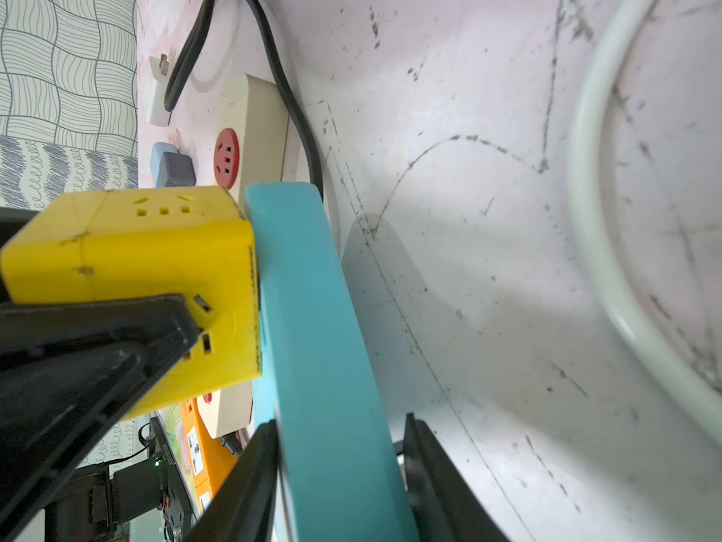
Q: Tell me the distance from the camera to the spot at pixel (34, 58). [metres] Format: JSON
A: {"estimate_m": 0.443}
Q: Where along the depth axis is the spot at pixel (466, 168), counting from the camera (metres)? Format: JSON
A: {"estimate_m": 0.115}
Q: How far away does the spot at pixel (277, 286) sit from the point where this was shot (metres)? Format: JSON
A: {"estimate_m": 0.100}
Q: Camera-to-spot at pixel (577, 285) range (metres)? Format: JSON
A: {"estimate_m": 0.095}
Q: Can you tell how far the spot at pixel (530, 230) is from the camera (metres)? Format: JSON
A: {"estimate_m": 0.102}
